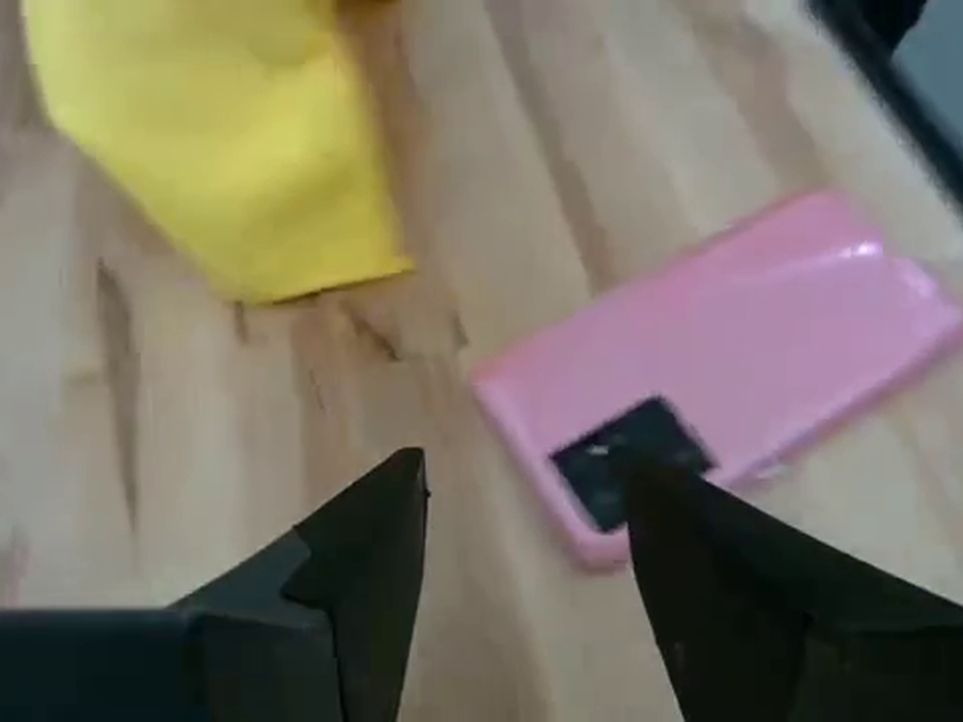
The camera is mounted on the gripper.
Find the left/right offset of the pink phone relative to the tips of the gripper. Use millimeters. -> 74 millimetres right to line up with the pink phone.
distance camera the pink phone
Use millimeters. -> About 205 millimetres from the camera.
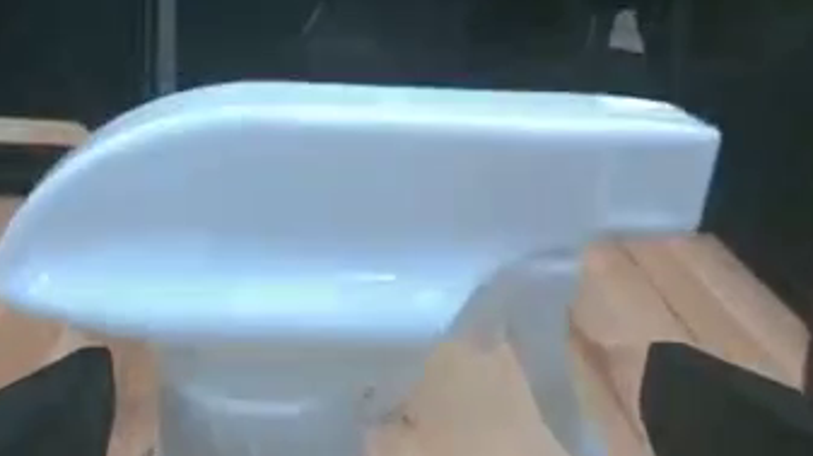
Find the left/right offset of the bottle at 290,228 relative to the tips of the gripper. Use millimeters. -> 12 millimetres left to line up with the bottle at 290,228.
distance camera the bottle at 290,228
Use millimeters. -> About 93 millimetres from the camera.
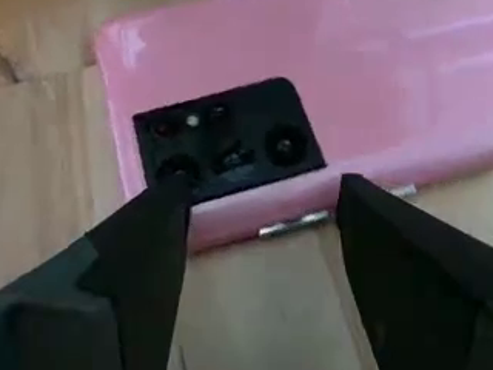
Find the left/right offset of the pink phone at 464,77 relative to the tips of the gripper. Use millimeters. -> 46 millimetres right to line up with the pink phone.
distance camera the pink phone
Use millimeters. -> About 114 millimetres from the camera.
